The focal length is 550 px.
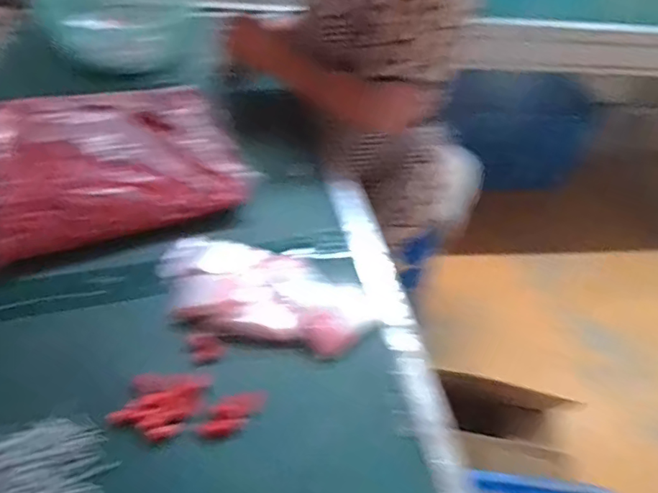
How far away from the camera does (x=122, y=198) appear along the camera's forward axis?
72.9 centimetres

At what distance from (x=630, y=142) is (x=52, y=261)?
2.051 m

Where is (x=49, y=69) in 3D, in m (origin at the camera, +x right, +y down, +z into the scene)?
(-0.568, -0.360, 1.099)

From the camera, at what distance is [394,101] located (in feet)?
3.122

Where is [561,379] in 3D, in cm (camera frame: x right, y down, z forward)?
(78.6, 44.9, 190.6)

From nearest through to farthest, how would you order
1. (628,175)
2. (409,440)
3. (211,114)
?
1. (409,440)
2. (211,114)
3. (628,175)

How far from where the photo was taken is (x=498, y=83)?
1.946 metres

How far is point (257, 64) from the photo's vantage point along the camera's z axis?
39.46 inches

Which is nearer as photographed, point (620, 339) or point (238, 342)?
point (238, 342)

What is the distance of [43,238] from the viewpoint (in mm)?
675

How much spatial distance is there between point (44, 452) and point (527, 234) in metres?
2.078

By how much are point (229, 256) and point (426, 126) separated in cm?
53.3

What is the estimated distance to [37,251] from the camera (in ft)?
2.201

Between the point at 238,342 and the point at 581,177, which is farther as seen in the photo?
the point at 581,177

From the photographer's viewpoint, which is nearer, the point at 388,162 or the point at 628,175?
the point at 388,162

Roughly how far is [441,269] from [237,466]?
146.2cm

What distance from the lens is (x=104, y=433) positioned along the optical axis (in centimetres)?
52.0

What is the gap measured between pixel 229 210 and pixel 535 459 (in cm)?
90.1

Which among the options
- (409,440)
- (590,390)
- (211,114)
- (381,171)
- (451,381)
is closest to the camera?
(409,440)

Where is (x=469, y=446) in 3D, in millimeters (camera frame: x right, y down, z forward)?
(308, 439, 1228)

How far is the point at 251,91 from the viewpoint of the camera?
1.007m

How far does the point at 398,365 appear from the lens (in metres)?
0.619

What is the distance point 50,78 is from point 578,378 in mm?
1794
